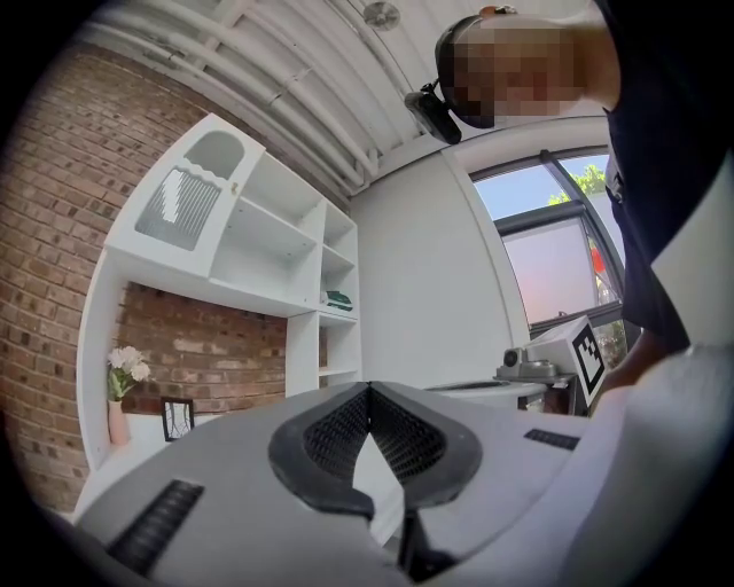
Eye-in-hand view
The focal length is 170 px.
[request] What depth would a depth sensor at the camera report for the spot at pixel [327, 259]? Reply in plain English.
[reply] By my estimate, the spot at pixel [327, 259] is 0.98 m from the camera.
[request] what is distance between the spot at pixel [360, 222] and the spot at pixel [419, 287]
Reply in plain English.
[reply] A string stretched from the spot at pixel [360, 222] to the spot at pixel [419, 287] would measure 0.92 m.
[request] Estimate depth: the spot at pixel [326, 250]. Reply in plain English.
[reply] The distance from the camera to the spot at pixel [326, 250] is 0.89 m.
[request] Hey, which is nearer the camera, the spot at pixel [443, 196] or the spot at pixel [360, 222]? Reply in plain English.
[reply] Of the two, the spot at pixel [443, 196] and the spot at pixel [360, 222], the one nearest the camera is the spot at pixel [443, 196].
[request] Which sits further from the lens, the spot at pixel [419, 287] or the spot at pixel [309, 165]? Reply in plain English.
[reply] Given the spot at pixel [309, 165] and the spot at pixel [419, 287], the farther one from the lens is the spot at pixel [309, 165].
